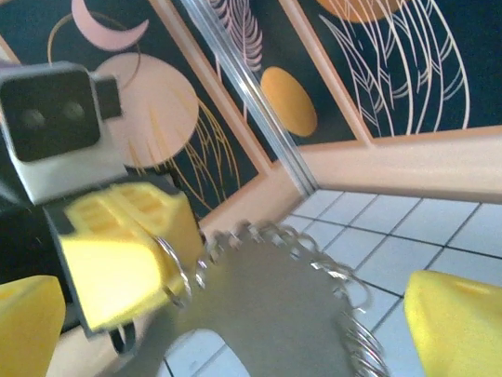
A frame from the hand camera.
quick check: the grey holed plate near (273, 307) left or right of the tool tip right
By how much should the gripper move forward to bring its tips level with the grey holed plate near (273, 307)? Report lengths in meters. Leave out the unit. 0.022
